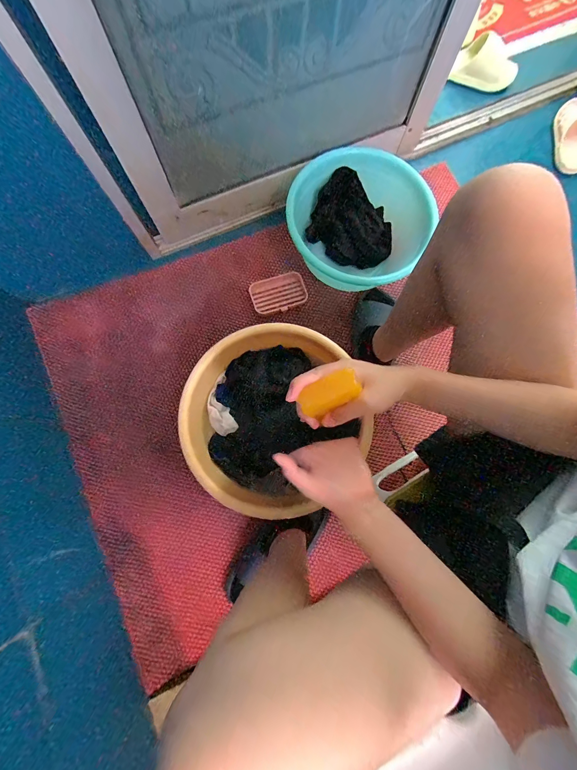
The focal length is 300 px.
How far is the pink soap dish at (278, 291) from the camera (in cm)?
75.7
